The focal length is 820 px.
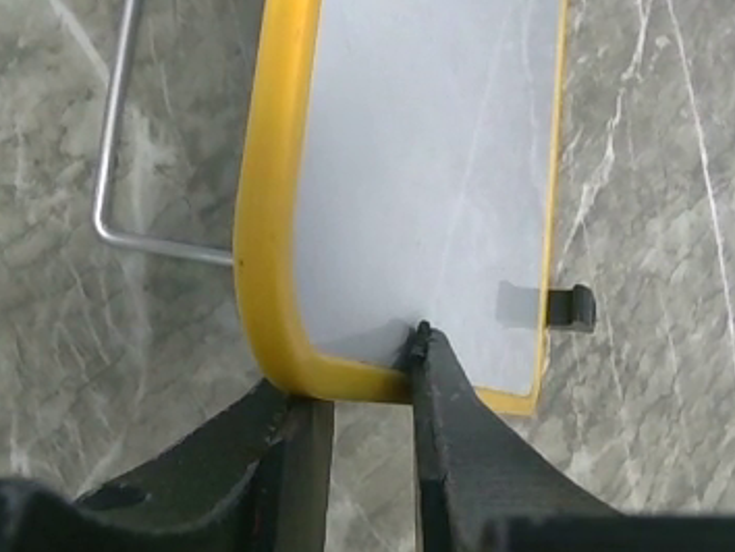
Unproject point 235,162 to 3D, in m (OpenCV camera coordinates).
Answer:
(-0.042, -0.037, 0.263)

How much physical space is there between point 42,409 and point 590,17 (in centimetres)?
26.1

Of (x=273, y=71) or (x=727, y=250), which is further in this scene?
(x=727, y=250)

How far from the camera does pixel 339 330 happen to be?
123 millimetres

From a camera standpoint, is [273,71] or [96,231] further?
[96,231]

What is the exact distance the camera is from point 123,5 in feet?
0.82

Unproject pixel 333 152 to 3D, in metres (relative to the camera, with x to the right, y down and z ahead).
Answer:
(-0.005, -0.018, 0.119)

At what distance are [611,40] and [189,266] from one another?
21.0cm

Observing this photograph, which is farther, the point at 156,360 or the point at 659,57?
the point at 659,57

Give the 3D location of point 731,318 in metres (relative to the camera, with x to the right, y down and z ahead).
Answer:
(0.166, 0.019, 0.364)

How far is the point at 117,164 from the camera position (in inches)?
9.68

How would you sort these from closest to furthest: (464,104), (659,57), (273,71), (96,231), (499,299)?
1. (273,71)
2. (464,104)
3. (499,299)
4. (96,231)
5. (659,57)

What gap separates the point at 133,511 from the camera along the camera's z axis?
0.232ft

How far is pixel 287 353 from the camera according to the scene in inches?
4.30

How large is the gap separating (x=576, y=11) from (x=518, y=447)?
287 mm

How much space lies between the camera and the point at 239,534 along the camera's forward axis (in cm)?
6.7

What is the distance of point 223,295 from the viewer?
25.8 centimetres

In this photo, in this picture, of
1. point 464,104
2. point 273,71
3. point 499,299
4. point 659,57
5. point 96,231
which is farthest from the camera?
point 659,57

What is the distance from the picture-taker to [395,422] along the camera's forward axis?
28.1cm

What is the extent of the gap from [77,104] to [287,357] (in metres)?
0.16

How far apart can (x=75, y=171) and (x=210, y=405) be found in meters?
0.08

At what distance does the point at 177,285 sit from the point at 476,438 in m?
0.17

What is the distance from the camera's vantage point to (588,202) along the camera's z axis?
0.33 meters
